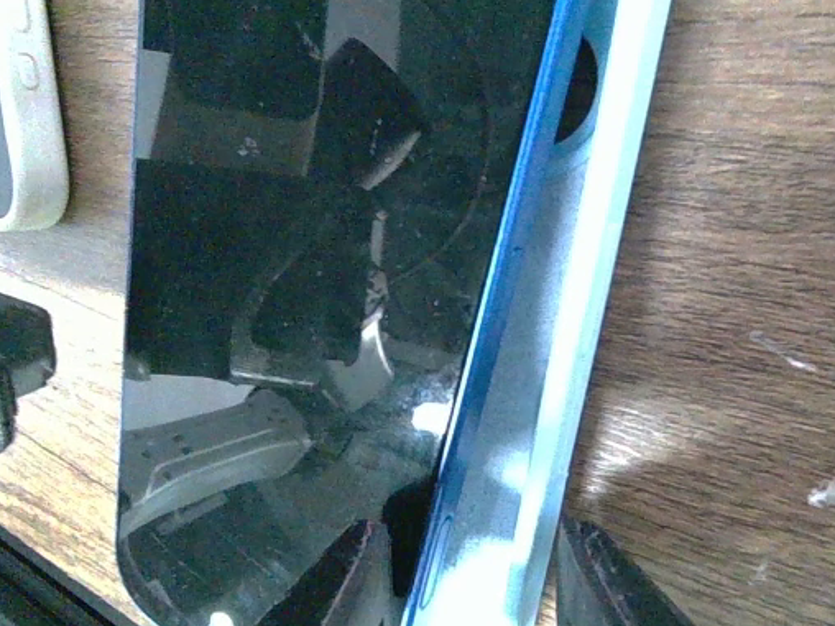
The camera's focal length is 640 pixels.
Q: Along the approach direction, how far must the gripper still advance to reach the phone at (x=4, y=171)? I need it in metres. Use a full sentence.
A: The approach depth from the fingertips to the phone at (x=4, y=171) is about 0.074 metres.
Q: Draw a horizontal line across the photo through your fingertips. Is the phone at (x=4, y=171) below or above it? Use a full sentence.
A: In the photo, the phone at (x=4, y=171) is above the fingertips.
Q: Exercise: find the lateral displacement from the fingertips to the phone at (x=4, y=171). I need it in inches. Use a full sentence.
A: The left-right offset of the phone at (x=4, y=171) with respect to the end effector is 4.3 inches to the left.
